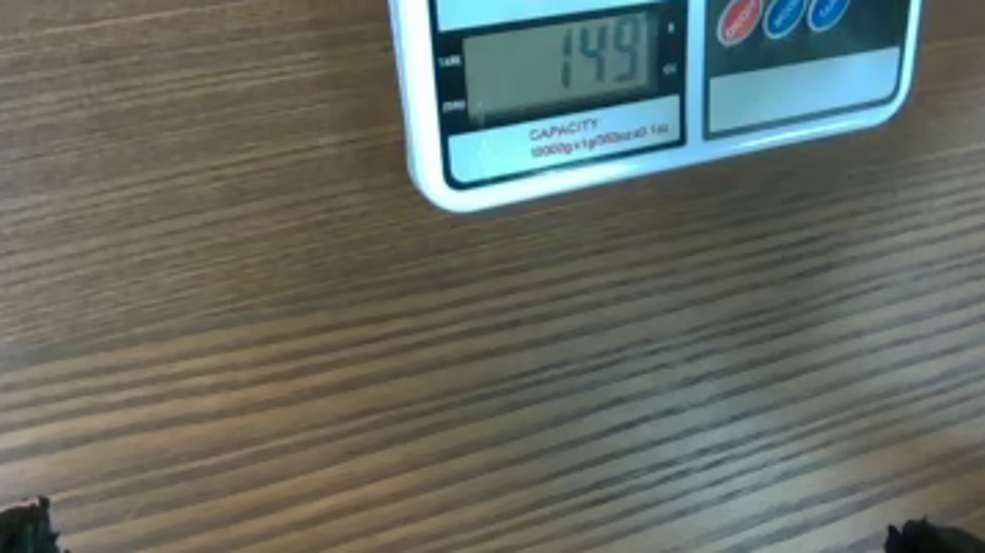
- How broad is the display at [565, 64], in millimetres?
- Around 19 mm across.
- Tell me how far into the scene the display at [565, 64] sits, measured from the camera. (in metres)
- Close to 0.214 m.
